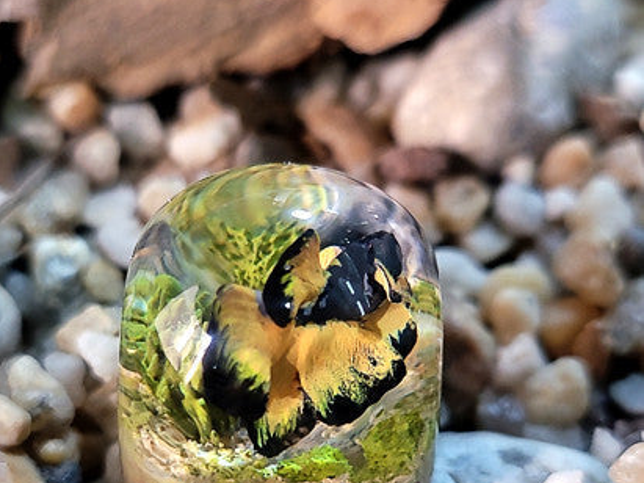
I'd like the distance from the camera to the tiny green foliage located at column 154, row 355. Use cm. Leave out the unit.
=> 7.5
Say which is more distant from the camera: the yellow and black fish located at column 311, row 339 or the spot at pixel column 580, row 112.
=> spot at pixel column 580, row 112
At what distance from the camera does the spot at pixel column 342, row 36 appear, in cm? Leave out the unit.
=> 10.2
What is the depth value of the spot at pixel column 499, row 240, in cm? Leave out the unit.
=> 10.0
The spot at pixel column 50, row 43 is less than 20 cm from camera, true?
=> yes
